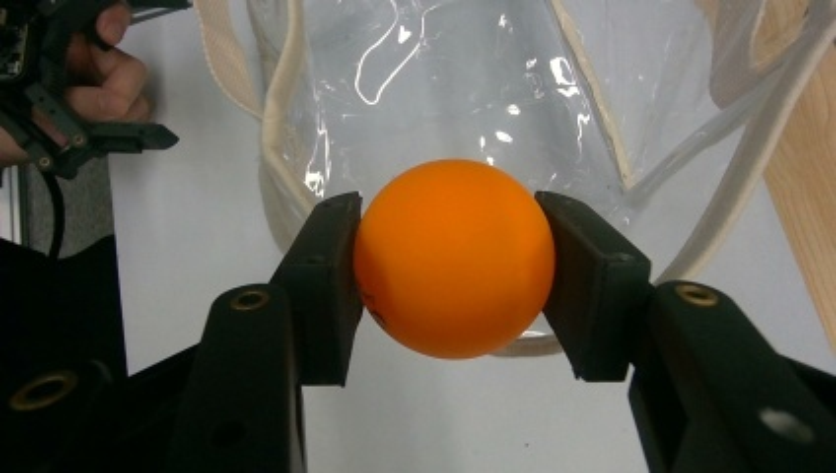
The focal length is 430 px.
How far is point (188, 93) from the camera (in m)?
0.361
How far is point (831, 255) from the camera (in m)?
0.298
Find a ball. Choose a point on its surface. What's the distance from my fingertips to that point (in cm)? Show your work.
Where the fingertips would meet: at (451, 261), depth ≈ 11.2 cm
Ball: at (454, 259), depth ≈ 8.3 cm
Forward = object depth − fingertip depth = 8.3 − 11.2 = -2.9 cm
Right of the fingertips ≈ -0.2 cm
Down from the fingertips ≈ -0.2 cm
Distance = √(forward² + right² + down²) = √((-2.9)² + (-0.2)² + (-0.2)²) = 2.9 cm
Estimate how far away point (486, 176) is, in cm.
9.5
